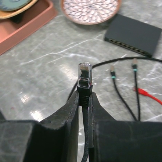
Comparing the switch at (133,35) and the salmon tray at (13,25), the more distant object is the salmon tray.
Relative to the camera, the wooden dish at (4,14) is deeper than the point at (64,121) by 366 mm.
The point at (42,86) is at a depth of 435 mm.
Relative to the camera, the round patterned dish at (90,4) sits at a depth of 509 mm.
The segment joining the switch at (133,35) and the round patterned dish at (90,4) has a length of 201 mm.
